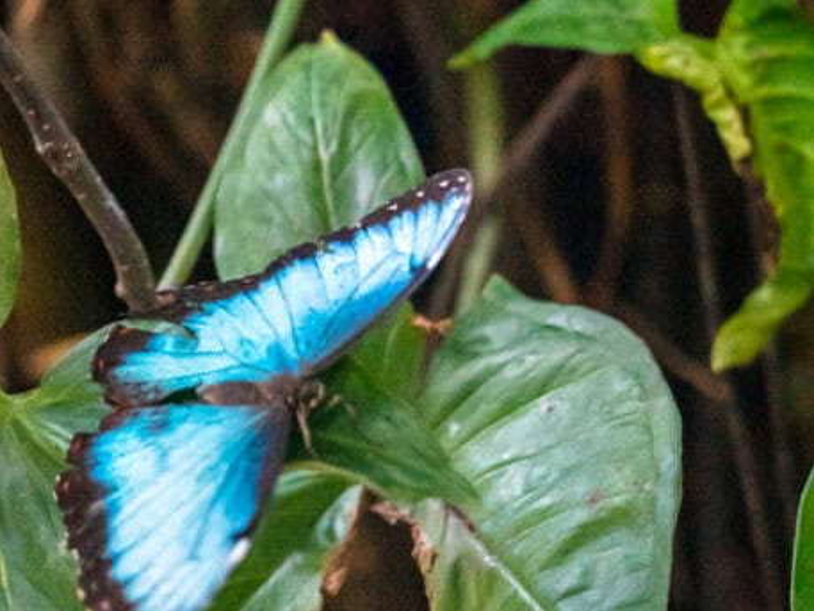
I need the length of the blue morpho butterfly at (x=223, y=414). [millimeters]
roughly 118 millimeters
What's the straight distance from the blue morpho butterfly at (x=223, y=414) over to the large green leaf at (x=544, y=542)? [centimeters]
roughly 9.4 centimeters
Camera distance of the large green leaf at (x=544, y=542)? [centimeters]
roughly 48.3 centimeters
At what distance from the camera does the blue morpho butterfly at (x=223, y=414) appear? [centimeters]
roughly 43.4 centimeters
